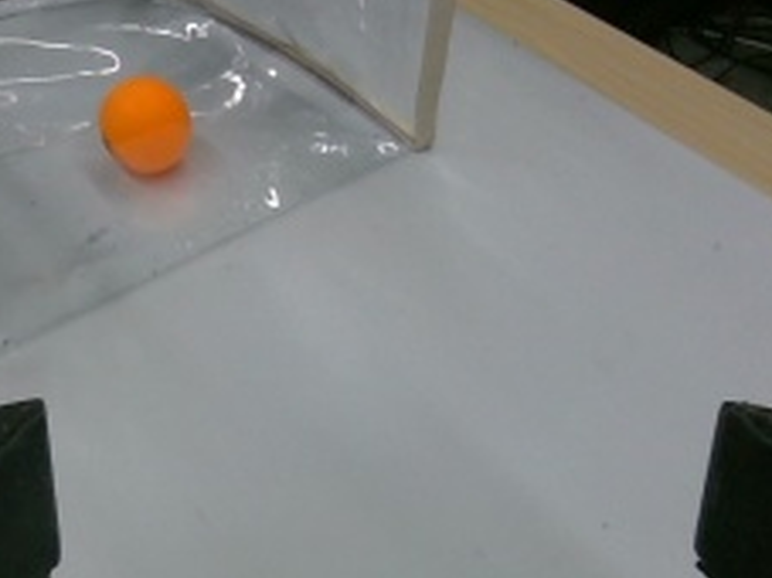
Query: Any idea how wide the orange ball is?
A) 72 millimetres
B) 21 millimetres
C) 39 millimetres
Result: C
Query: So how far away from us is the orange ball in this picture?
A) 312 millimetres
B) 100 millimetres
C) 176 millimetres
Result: A
